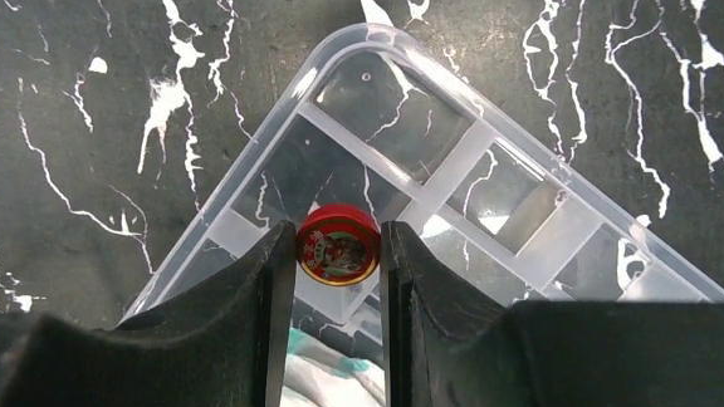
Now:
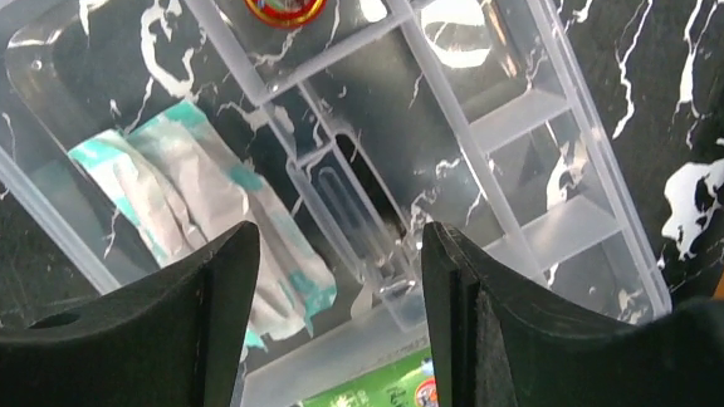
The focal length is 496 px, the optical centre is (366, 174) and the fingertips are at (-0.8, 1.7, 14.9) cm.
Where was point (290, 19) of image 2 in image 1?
[355, 278]
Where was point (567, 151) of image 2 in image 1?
[623, 246]
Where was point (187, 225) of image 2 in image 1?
out of view
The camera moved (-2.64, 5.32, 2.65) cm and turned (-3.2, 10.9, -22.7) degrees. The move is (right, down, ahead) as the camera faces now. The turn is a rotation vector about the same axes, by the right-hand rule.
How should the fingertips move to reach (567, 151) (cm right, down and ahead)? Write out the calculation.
In image 1: (623, 246)
Lens distortion: small
Without the rotation = (623, 246) rotated by (3.2, -10.9, 22.7) degrees = (475, 283)
Parallax in y = 283 - 151 = 132 px
Pixels from centre = 283 - 174 = 109 px
Depth = (focal length * move down - pixels from centre * move ahead) / parallax = (496 * 5.32 - 109 * 2.65) / 132 = (2638.72 - 288.85) / 132 = 2349.87 / 132 = 17.8 cm
Right of the camera = (x - centre x) * depth / focal length = (567 - 366) * 17.8 / 496 = 7.2 cm
Down from the camera = (y - centre y) * depth / focal length = (151 - 174) * 17.8 / 496 = -0.8 cm
Offset = (right, down, depth) - fingertips = (7.2, -0.8, 17.8) - (-0.8, 1.7, 14.9) = (8.0, -2.5, 2.9) cm
Between the fingers? no
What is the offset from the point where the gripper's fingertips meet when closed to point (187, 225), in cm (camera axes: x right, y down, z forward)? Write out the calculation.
In image 1: out of view, so can't triangulate
Depth: about 15.5 cm
Right of the camera = (x - centre x) * depth / focal length = (187 - 366) * 15.5 / 496 = -5.6 cm
Down from the camera = (y - centre y) * depth / focal length = (225 - 174) * 15.5 / 496 = 1.6 cm
Offset = (right, down, depth) - fingertips = (-5.6, 1.6, 15.5) - (-0.8, 1.7, 14.9) = (-4.8, -0.1, 0.6) cm
Between the fingers? maybe
